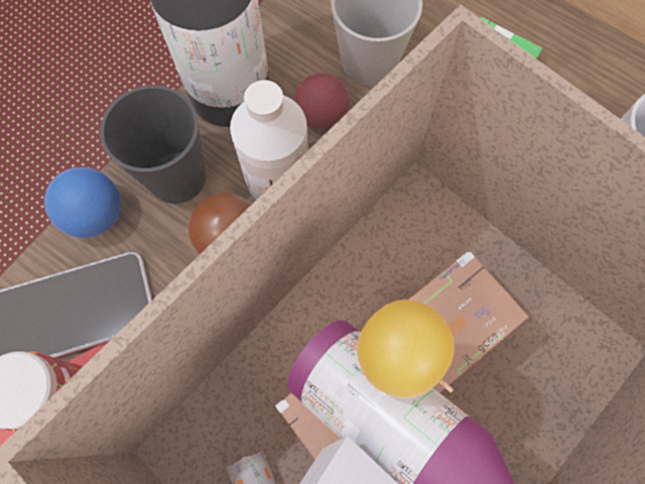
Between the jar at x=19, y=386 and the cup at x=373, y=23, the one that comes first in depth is the jar.
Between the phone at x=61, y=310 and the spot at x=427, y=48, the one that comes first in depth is the spot at x=427, y=48.
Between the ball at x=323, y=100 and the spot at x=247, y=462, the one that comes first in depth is the spot at x=247, y=462.
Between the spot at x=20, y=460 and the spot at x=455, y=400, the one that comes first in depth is the spot at x=20, y=460.
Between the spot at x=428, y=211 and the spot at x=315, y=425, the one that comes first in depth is the spot at x=315, y=425.
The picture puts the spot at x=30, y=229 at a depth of 153.8 centimetres.
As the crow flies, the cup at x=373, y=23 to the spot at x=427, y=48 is 26.7 centimetres.
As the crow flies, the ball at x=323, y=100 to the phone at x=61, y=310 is 31.6 centimetres.
